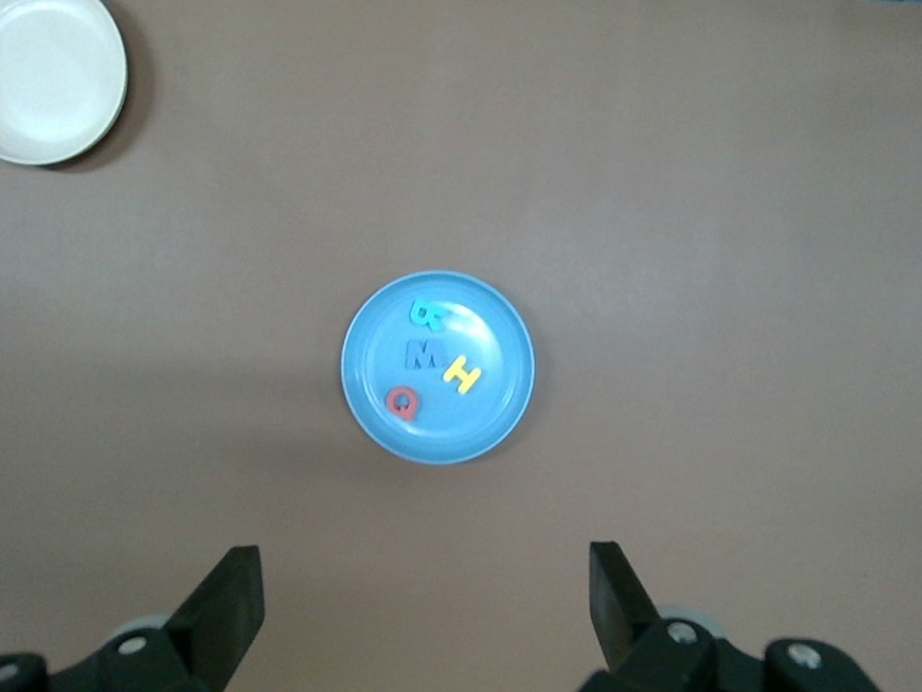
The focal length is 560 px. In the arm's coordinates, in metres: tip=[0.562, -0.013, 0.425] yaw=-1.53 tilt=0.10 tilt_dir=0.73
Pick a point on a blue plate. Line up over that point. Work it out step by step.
Blue plate: pixel (437, 349)
Going straight down, the gripper lands at: (476, 390)
Error right in the image ≈ -0.040 m
Error up in the image ≈ 0.043 m
Image right, in the arm's axes = (cos(yaw), sin(yaw)) = (cos(-1.53), sin(-1.53)) = (0.041, -0.999)
Image up, in the arm's axes = (-sin(yaw), cos(yaw)) = (0.999, 0.041)
Move = error right × image right + error up × image up = -0.040 × (0.041, -0.999) + 0.043 × (0.999, 0.041) = (0.041, 0.042) m
Target = tip + move = (0.562, -0.013) + (0.041, 0.042) = (0.603, 0.029) m
Distance to move = √(0.041² + 0.042²) = 0.059 m
Lined up to begin with (within 0.02 m)? 0.059 ≥ 0.02, so no
